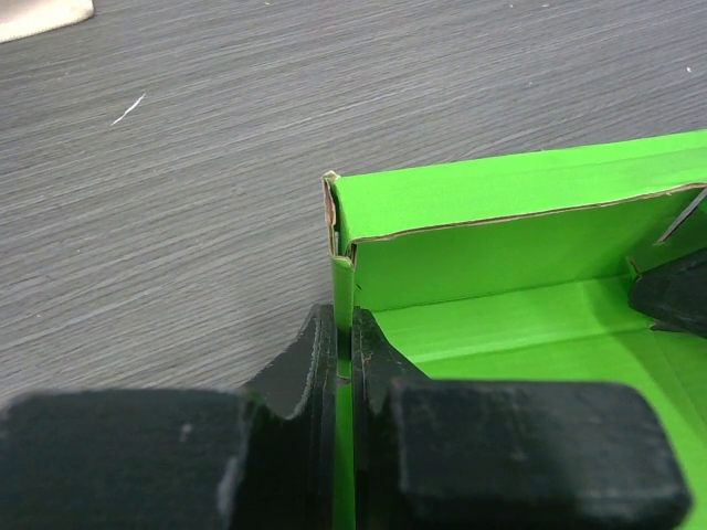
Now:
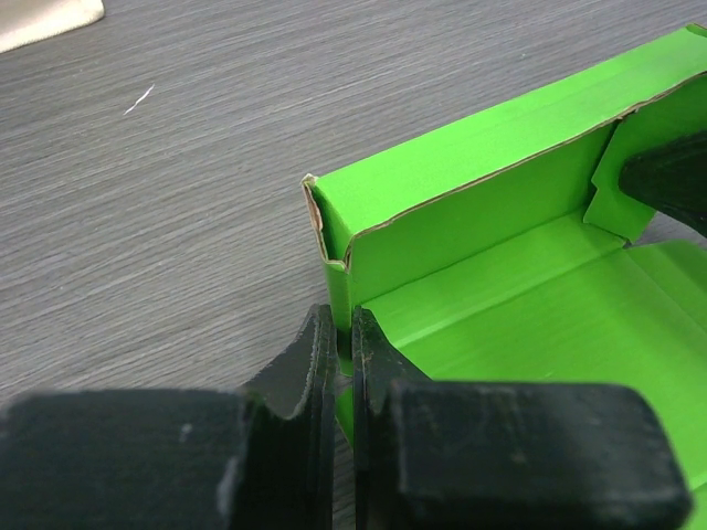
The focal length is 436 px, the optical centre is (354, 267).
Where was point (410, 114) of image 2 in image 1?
[413, 140]
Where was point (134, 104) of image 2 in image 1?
[122, 114]
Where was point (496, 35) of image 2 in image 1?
[503, 60]
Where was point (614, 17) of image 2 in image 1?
[623, 48]
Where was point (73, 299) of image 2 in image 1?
[50, 329]
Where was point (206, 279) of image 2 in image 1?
[194, 313]
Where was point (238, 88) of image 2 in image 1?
[234, 103]
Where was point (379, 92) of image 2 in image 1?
[382, 115]
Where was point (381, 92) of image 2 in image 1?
[384, 115]
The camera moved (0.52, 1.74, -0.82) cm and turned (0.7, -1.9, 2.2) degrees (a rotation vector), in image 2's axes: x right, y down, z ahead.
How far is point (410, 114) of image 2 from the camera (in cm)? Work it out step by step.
Match in image 1: (413, 140)
Lens distortion: small
Corrected for the turn = (413, 140) rotated by (-0.7, 1.9, -2.2) degrees = (423, 143)
Parallax in y = 143 - 114 = 29 px
Pixels from centre = 143 - 267 = -124 px
Depth = (focal length · move down - pixels from centre · move ahead) / parallax = (436 · 1.74 - (-124) · (-0.82)) / 29 = (758.64 - 101.68) / 29 = 656.96 / 29 = 22.7 cm
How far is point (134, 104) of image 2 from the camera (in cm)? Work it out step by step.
Match in image 1: (122, 114)
Lens distortion: small
Corrected for the turn = (122, 114) rotated by (-0.7, 1.9, -2.2) degrees = (136, 131)
Parallax in y = 131 - 104 = 27 px
Pixels from centre = 131 - 267 = -136 px
Depth = (focal length · move down - pixels from centre · move ahead) / parallax = (436 · 1.74 - (-136) · (-0.82)) / 27 = (758.64 - 111.52) / 27 = 647.12 / 27 = 24.0 cm
